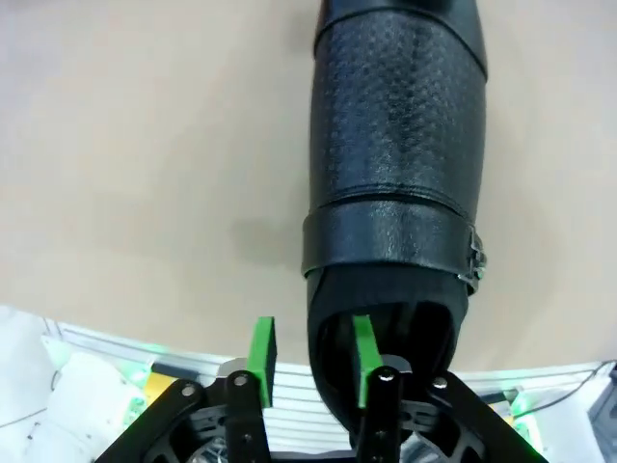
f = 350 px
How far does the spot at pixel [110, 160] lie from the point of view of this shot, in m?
The camera is 0.196 m from the spot at pixel [110, 160].
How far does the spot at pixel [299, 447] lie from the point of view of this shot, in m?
The camera is 0.570 m from the spot at pixel [299, 447].
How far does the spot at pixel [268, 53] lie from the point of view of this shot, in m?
The camera is 0.164 m from the spot at pixel [268, 53].
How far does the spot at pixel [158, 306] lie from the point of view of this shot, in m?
The camera is 0.249 m from the spot at pixel [158, 306].
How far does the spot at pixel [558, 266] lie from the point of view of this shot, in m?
The camera is 0.213 m from the spot at pixel [558, 266].
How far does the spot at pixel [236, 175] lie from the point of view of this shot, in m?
The camera is 0.197 m from the spot at pixel [236, 175].
